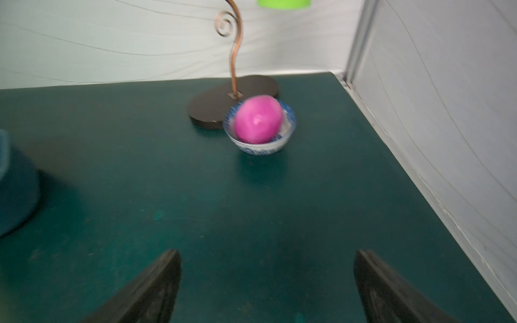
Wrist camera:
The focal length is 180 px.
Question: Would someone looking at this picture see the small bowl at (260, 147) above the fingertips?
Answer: yes

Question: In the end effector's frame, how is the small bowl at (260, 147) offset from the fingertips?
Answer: left: 0.2in; down: 0.9in; forward: 7.7in

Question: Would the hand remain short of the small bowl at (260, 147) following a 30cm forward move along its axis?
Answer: no

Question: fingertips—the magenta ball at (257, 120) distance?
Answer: 8.3in

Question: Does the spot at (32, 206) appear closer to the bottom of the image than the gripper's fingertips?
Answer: no

